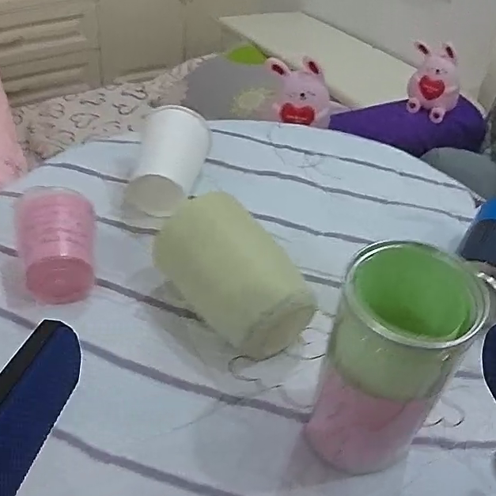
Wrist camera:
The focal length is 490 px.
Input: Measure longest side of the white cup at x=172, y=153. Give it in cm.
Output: 10.4
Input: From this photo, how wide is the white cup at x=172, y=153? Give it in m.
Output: 0.055
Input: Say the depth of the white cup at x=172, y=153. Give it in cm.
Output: 41.8
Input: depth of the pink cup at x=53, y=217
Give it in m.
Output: 0.329
